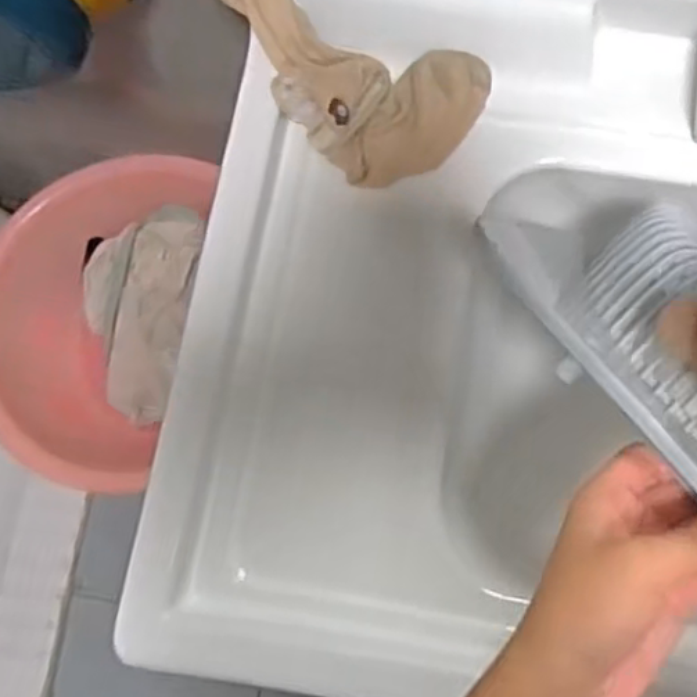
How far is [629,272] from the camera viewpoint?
0.420 m

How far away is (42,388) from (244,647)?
0.637m

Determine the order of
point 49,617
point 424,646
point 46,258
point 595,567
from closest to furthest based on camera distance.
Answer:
point 595,567, point 424,646, point 46,258, point 49,617

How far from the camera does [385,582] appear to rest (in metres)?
0.527

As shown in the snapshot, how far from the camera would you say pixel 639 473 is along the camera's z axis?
37.9 centimetres

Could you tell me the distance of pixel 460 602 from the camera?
52.4 centimetres

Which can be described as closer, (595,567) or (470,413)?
(595,567)

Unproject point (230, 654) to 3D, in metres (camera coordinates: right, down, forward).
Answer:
(-0.063, 0.169, 0.518)

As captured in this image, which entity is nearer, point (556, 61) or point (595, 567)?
point (595, 567)

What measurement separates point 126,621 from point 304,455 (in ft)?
0.426

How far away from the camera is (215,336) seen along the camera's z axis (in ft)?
1.778

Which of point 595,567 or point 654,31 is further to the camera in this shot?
point 654,31

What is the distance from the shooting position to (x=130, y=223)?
1.087m

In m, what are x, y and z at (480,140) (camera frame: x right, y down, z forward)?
(0.087, -0.137, 0.554)

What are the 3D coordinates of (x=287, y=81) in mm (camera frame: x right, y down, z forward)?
(-38, -172, 552)

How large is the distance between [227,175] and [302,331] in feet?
0.360

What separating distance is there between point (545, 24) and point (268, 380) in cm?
29.0

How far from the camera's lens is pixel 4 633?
132.9 cm

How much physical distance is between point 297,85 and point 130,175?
0.551 meters

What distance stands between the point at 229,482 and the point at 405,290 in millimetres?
156

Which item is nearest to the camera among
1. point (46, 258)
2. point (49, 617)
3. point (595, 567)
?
point (595, 567)

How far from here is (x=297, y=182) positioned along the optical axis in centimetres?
56.7

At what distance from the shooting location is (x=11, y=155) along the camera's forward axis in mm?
1422
